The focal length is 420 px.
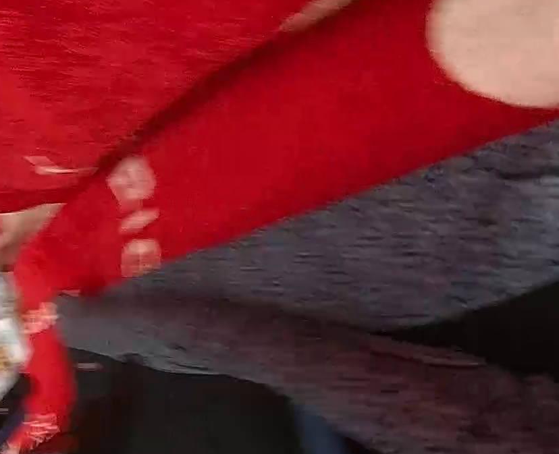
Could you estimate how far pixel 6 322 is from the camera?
1.579ft

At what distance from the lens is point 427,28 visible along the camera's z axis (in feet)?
0.299

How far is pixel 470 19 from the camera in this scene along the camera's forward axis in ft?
0.272

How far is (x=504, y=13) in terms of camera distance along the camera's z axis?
76mm

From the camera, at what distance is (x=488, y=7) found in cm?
7.8

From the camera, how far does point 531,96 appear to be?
0.257ft

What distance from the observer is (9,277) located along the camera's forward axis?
0.479 meters
